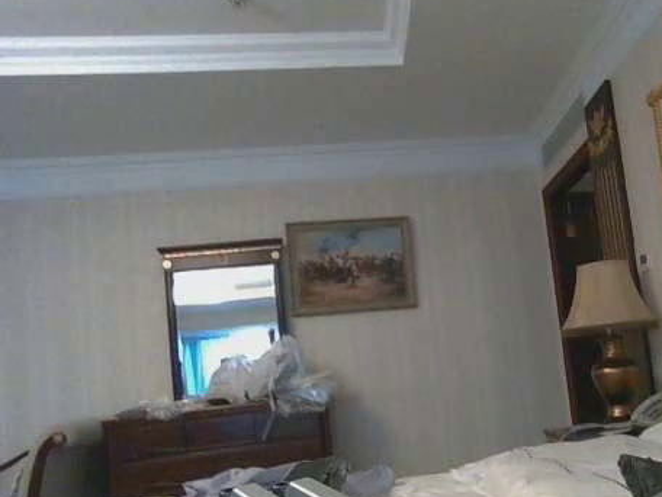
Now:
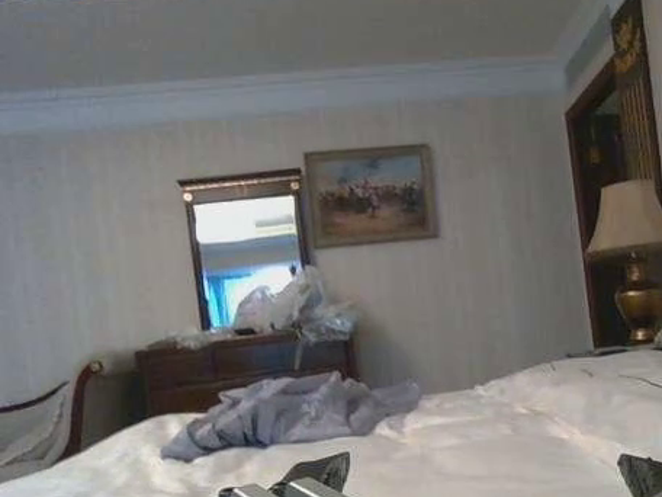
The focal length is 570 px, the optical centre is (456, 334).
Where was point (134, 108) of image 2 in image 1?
[118, 177]
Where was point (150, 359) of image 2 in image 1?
[117, 430]
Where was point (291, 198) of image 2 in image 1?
[271, 267]
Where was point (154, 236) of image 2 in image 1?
[130, 302]
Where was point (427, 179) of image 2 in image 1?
[407, 250]
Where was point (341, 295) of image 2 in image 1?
[318, 365]
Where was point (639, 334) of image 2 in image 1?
[616, 411]
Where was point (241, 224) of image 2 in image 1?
[221, 292]
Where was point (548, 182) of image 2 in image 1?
[525, 255]
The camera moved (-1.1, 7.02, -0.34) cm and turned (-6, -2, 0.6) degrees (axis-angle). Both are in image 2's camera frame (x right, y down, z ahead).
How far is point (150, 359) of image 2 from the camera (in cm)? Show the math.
Match in image 1: (117, 430)
Lens distortion: small
Without the rotation = (117, 430) rotated by (6, 2, -0.6) degrees = (148, 372)
Shift in y = 372 - 359 = 13 px
Pixels from centre = 372 - 334 = 38 px
Depth = (focal length * move down - pixels from centre * move ahead) / shift = (570 * 7.02 - 38 * (-0.34)) / 13 = (4001.4 - (-12.92)) / 13 = 4014.32 / 13 = 308.8 cm
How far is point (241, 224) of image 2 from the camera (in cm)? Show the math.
Match in image 1: (221, 292)
Lens distortion: small
Without the rotation = (221, 292) rotated by (6, 2, -0.6) degrees = (240, 235)
Shift in y = 235 - 224 = 11 px
Pixels from centre = 235 - 334 = -99 px
Depth = (focal length * move down - pixels from centre * move ahead) / shift = (570 * 7.02 - (-99) * (-0.34)) / 11 = (4001.4 - 33.66) / 11 = 3967.74 / 11 = 360.7 cm
